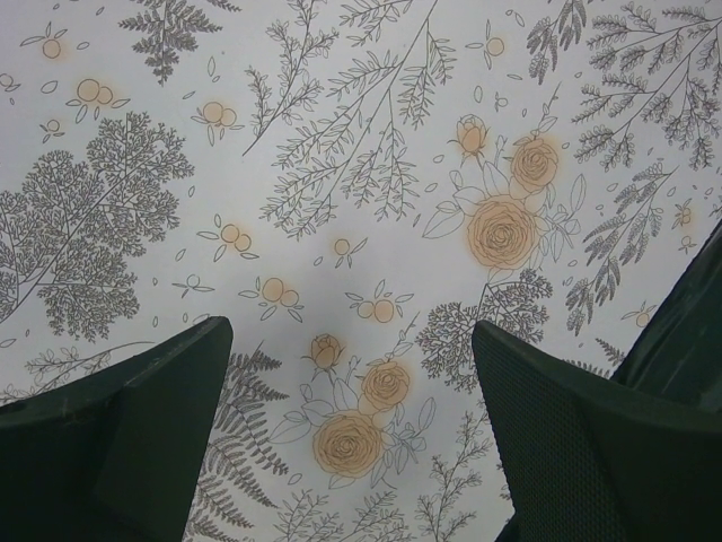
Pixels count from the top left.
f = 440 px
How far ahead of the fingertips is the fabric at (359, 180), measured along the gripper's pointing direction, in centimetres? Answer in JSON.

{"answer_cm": 10.5}

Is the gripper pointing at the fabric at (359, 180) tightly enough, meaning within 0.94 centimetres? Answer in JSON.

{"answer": false}

